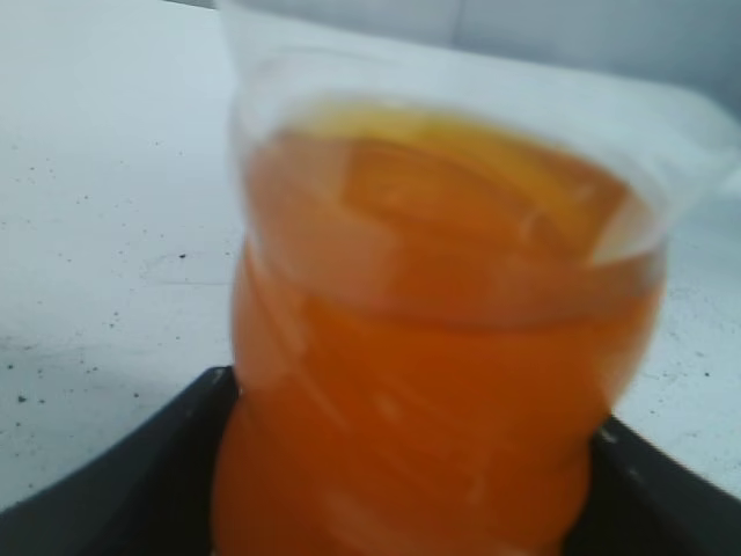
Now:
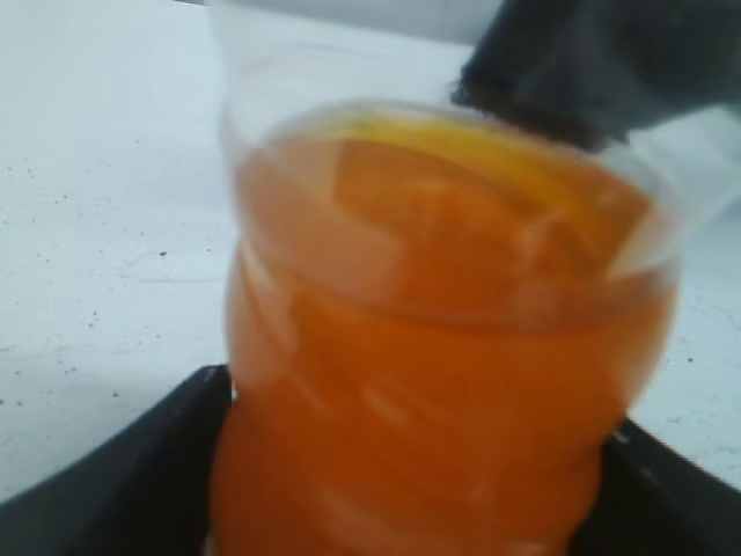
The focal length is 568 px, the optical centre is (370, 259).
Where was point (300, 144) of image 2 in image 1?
[317, 149]
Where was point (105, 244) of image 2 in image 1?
[126, 246]
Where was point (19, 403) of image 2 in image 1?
[41, 401]
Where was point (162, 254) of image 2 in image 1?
[182, 256]
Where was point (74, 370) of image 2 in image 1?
[95, 369]
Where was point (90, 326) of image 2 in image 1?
[111, 326]
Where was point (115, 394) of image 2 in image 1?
[135, 394]
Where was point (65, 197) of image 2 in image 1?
[86, 198]
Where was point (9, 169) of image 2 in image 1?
[32, 169]
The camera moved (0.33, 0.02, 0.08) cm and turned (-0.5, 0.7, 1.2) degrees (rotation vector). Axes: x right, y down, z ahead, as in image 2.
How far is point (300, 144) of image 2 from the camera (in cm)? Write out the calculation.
Same point in image 1: (317, 149)
Lens distortion: small
With the camera's turn undone = (317, 149) rotated by (0.5, -0.7, -1.2) degrees = (308, 145)
Parallax in x = 308 - 300 = 8 px, too small to triangulate
Estimated depth: about 26.3 cm
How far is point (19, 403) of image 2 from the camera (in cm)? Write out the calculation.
Same point in image 1: (41, 401)
Lens distortion: small
With the camera's turn undone = (41, 401) rotated by (0.5, -0.7, -1.2) degrees = (35, 404)
Parallax in x = 35 - 19 = 16 px
Pixels from centre = 35 - 370 = -335 px
Depth = (focal length * move right - pixels from centre * move ahead) / parallax = (568 * 0.33 - (-335) * 0.08) / 16 = (187.44 - (-26.8)) / 16 = 214.24 / 16 = 13.4 cm
